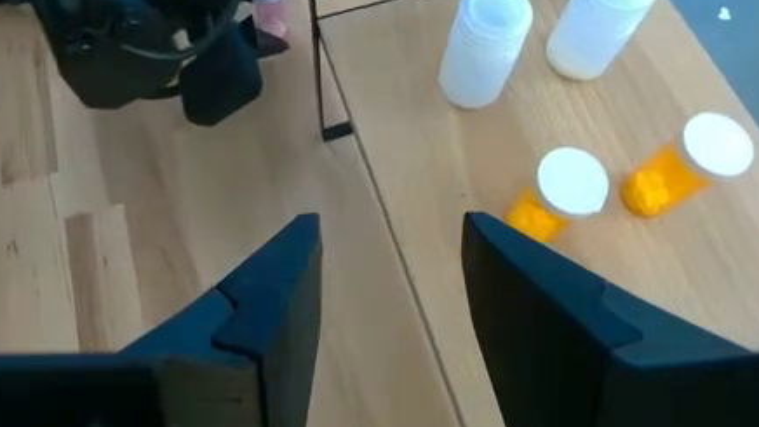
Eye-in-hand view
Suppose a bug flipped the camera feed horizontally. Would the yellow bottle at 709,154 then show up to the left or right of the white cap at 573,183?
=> Left.
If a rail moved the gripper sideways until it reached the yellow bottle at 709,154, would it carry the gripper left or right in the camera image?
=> Right.
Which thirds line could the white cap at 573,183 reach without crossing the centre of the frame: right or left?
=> Right.
